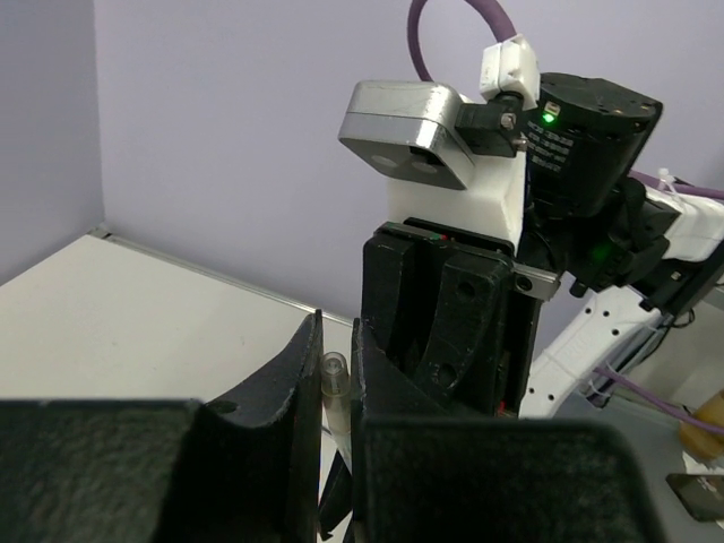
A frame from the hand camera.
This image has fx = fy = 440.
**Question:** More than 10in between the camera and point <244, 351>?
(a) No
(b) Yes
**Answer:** (b)

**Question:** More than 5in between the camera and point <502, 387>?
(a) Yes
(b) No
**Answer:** (a)

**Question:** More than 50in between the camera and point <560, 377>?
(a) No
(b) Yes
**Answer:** (a)

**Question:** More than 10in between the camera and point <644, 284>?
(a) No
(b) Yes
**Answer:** (b)

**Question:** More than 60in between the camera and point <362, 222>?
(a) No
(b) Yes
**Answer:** (a)

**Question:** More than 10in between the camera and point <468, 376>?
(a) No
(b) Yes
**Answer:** (a)

